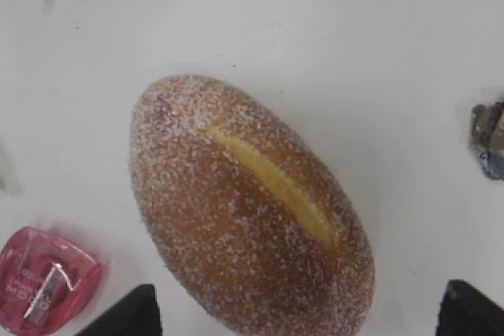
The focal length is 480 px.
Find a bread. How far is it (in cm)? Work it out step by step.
Position in the image: (250, 212)
Edges: (177, 278), (314, 154)
Apparent span = sqrt((314 - 177)^2 + (278 - 154)^2) = 185 px
Real span ≈ 5.8 cm
Distance = focal length * real span / apparent span = 480 * 5.8 / 185 = 15.0 cm
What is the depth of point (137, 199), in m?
0.154
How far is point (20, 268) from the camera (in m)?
0.189
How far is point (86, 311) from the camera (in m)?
0.210
